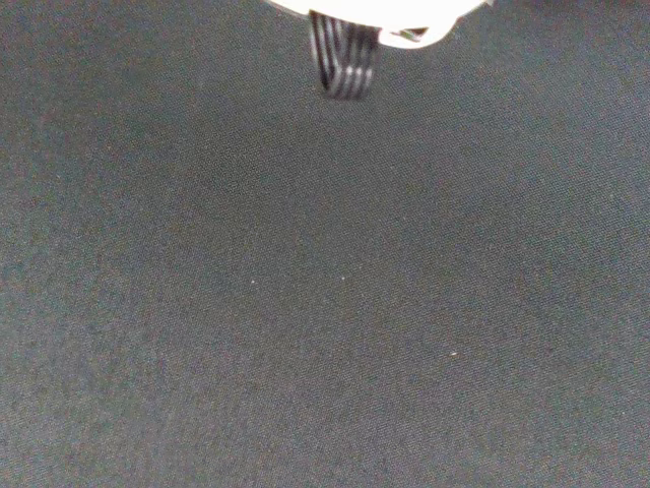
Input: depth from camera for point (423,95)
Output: 206 mm
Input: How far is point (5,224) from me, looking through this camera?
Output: 204 mm
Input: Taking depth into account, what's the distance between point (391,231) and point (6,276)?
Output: 127 mm
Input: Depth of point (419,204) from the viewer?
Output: 206 mm
